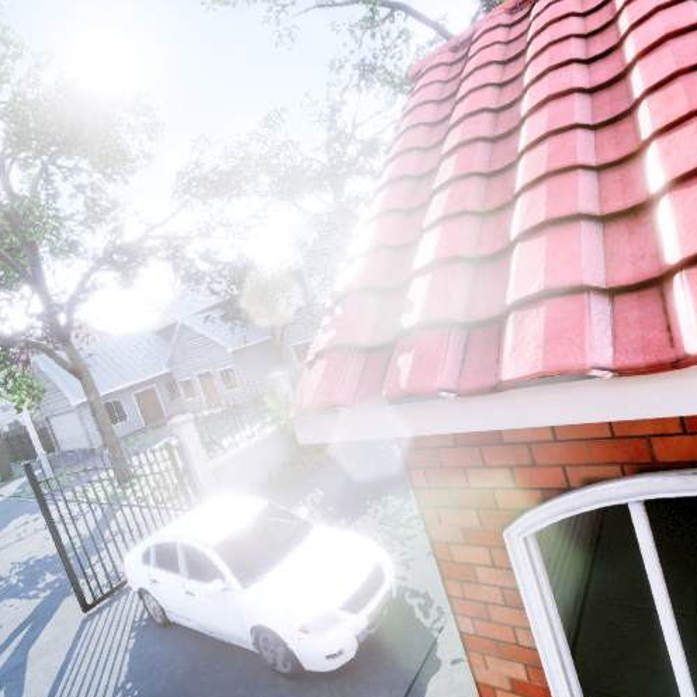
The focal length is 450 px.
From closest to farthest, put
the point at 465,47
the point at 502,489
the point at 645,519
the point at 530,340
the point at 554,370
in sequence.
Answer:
the point at 554,370 < the point at 530,340 < the point at 645,519 < the point at 502,489 < the point at 465,47

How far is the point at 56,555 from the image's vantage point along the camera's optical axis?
1094 centimetres

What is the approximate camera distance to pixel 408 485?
898 cm

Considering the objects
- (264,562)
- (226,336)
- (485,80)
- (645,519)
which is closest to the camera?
(645,519)

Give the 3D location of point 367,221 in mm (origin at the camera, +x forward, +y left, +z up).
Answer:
(3250, -122, 902)

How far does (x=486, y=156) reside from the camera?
2902mm

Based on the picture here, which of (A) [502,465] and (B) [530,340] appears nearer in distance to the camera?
(B) [530,340]

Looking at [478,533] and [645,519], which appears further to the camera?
[478,533]

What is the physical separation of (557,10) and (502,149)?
4.89 ft

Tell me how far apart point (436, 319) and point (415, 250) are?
787 mm

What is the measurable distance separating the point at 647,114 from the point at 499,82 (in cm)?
157

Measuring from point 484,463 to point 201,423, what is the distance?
22299 mm

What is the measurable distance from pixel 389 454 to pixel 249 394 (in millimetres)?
14173

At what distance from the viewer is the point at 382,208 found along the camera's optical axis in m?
3.17

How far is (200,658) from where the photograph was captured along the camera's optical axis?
5680 millimetres

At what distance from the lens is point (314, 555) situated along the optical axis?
5.56 meters

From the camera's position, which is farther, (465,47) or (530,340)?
(465,47)

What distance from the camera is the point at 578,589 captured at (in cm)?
446

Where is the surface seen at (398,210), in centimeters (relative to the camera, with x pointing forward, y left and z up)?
(312, -33, 94)

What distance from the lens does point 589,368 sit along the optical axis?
1.55 meters

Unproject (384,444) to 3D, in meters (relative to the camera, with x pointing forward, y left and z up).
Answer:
(11.78, -0.89, -2.53)

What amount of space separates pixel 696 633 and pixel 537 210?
3945 millimetres

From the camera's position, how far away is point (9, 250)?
15.2 metres
